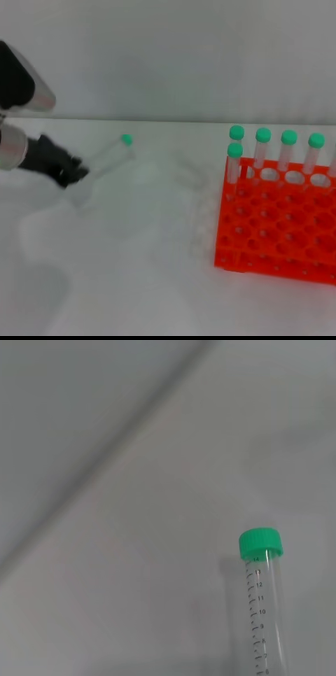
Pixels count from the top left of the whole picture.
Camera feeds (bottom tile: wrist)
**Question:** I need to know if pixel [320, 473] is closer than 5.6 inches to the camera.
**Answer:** No

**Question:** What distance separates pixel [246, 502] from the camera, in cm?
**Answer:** About 28.9 centimeters

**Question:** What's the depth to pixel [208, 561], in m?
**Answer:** About 0.272 meters

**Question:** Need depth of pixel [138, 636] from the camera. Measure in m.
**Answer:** About 0.257 meters

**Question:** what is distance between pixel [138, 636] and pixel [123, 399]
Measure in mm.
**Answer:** About 167 millimeters

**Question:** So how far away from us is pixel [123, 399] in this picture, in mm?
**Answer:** About 313 millimeters

